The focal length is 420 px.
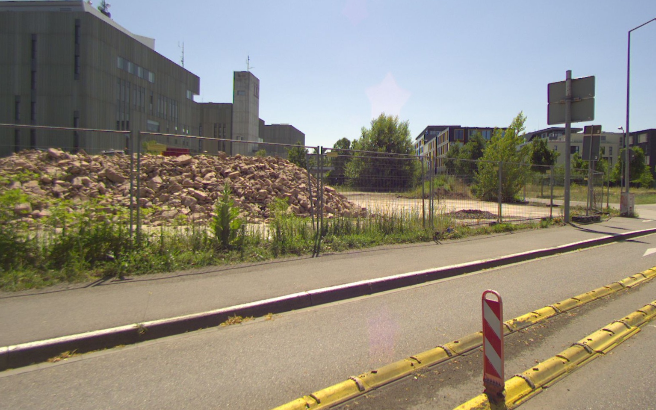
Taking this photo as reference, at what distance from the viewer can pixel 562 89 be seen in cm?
1445

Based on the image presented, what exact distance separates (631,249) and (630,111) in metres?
12.1

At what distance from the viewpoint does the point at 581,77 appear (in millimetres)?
13900

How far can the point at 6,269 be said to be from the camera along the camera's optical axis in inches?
227

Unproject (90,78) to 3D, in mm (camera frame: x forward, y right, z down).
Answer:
(62546, -34079, -17595)

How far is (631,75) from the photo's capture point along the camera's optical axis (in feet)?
60.0

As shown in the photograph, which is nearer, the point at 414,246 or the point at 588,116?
the point at 414,246

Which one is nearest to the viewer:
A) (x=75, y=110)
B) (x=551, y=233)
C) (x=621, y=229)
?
(x=551, y=233)

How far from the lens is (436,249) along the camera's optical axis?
29.1 ft

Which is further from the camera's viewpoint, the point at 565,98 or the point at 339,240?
the point at 565,98

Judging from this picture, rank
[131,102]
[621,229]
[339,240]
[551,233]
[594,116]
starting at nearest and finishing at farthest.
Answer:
[339,240], [551,233], [621,229], [594,116], [131,102]

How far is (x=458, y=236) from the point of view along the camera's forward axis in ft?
35.4

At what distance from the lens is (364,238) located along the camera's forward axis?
891 centimetres

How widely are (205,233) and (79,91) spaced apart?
65.6 meters

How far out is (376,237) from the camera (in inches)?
365

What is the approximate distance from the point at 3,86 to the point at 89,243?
2878 inches

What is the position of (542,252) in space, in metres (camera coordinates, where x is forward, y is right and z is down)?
(9.06, 4.69, 1.00)

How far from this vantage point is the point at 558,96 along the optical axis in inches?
574

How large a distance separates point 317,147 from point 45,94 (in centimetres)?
6857

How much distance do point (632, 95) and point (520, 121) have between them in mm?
11975

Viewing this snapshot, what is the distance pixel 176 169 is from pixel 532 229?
1190 centimetres

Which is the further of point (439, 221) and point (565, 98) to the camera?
point (565, 98)

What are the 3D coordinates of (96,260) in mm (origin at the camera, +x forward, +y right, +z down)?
(6402, -3344, 766)
